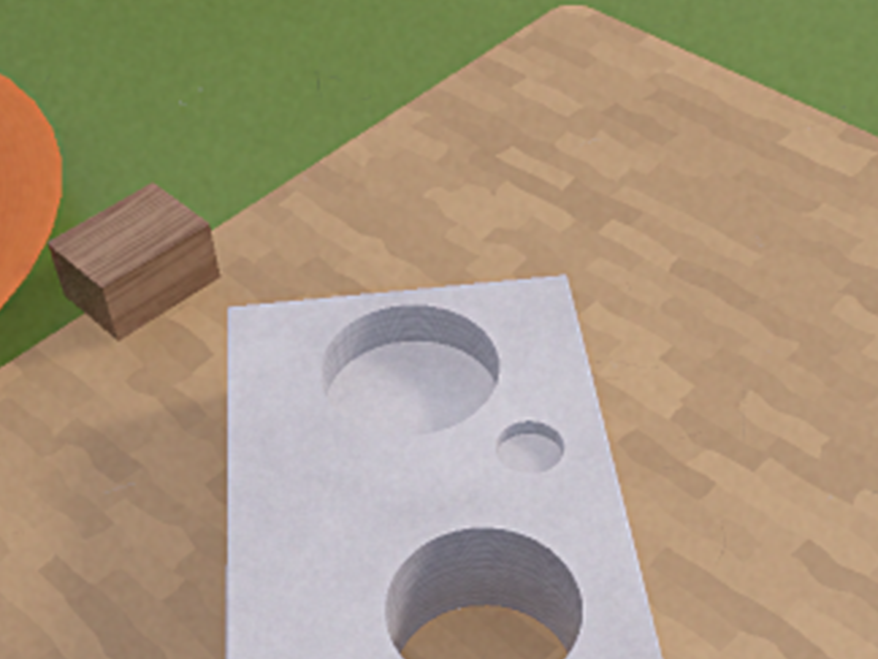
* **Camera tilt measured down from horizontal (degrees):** 45°
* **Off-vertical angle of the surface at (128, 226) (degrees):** 90°
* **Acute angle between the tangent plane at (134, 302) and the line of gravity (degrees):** 0°
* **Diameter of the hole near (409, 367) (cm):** 5 centimeters
